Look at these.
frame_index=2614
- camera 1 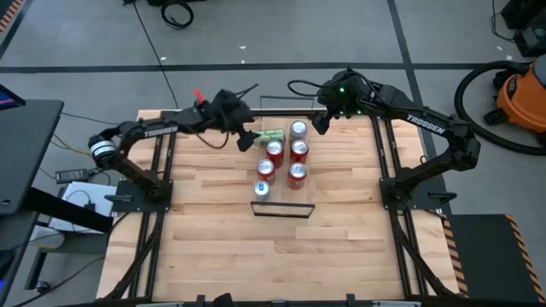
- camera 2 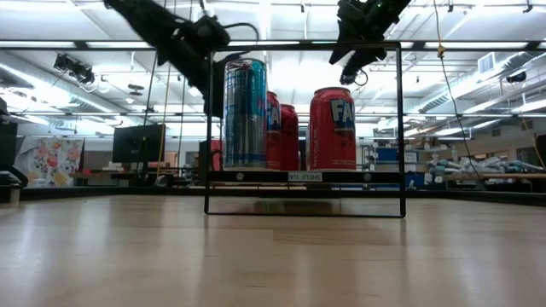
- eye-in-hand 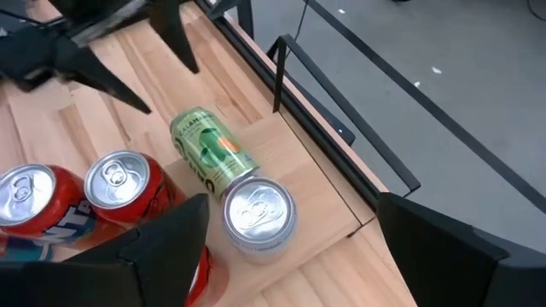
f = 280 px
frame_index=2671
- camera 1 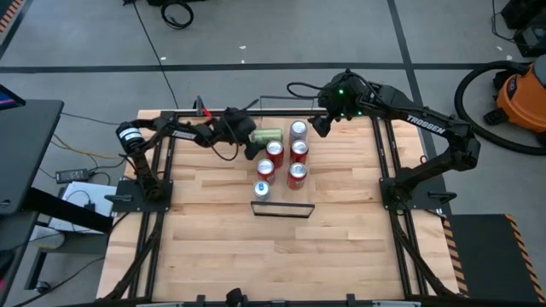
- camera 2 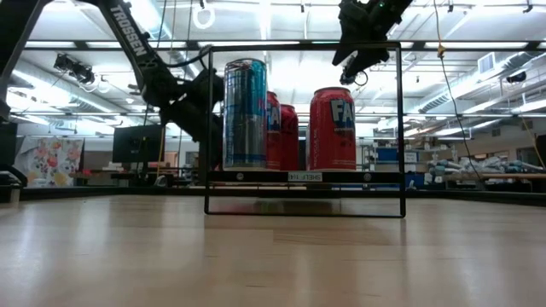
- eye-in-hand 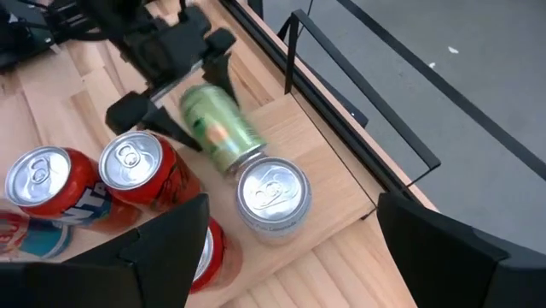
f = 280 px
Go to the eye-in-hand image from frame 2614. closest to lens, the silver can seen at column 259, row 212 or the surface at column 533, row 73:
the silver can seen at column 259, row 212
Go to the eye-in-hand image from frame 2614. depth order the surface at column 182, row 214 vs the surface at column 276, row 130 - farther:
the surface at column 276, row 130
